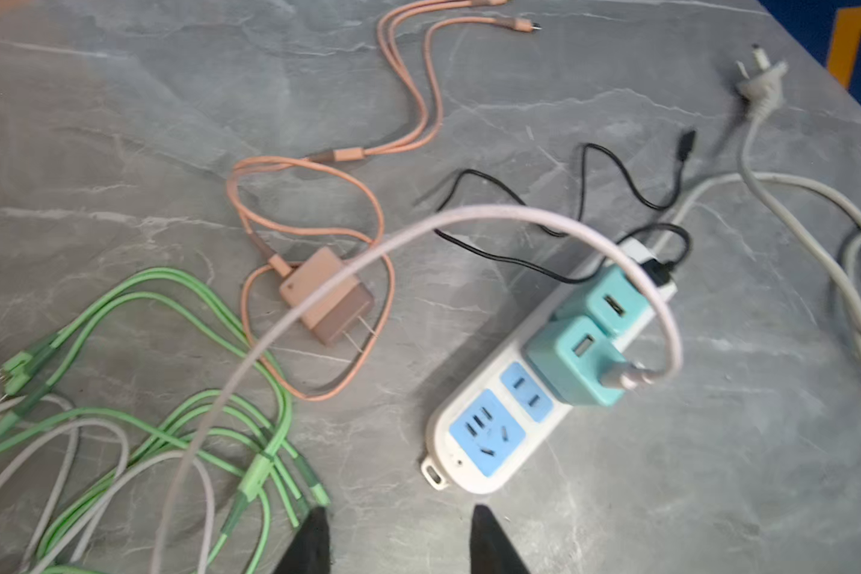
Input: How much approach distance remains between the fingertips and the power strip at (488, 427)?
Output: About 115 millimeters.
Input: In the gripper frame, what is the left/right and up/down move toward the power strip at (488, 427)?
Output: Right 50 millimeters; down 81 millimeters.
